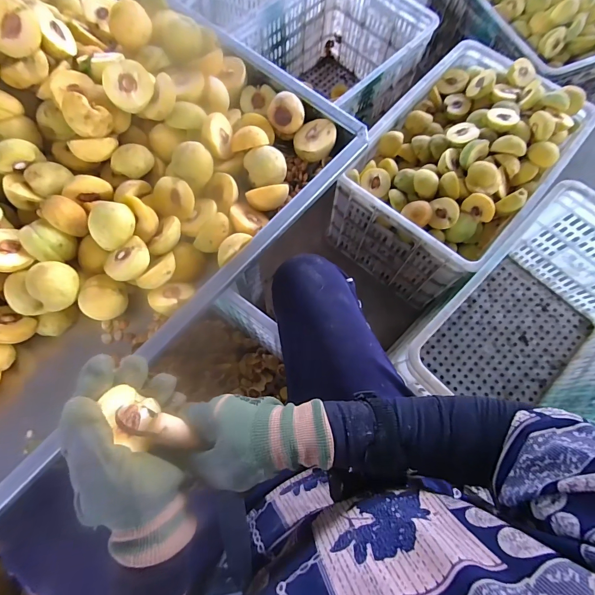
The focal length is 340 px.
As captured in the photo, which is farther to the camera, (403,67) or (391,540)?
(403,67)

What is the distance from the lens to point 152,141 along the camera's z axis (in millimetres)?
508

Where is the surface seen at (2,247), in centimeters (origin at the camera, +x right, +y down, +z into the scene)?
(-36.3, -6.1, 41.5)

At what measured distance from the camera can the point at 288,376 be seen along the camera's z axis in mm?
490

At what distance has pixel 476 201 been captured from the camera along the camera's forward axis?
677 mm

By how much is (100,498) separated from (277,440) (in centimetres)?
13.0

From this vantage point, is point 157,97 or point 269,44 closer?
point 157,97

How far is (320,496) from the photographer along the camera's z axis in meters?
0.365

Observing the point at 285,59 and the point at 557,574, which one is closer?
the point at 557,574

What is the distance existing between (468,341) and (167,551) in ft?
2.683

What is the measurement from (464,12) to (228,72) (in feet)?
2.499

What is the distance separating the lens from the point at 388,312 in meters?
0.902

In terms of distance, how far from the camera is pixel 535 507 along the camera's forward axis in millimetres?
227

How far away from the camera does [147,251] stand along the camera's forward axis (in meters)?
0.443

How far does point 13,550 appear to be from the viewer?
38.6 cm

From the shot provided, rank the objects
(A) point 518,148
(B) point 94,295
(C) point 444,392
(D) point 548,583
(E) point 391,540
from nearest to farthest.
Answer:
(D) point 548,583, (E) point 391,540, (B) point 94,295, (C) point 444,392, (A) point 518,148

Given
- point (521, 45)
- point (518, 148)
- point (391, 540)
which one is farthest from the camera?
point (521, 45)

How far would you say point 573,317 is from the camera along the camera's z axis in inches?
34.72

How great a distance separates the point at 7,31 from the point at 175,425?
0.528 m

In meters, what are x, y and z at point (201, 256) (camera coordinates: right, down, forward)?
(-0.139, -0.059, 0.494)

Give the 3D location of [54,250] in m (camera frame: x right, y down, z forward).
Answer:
(-0.308, -0.060, 0.431)

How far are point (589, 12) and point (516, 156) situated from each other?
46.8cm

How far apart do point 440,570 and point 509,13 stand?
1187 mm
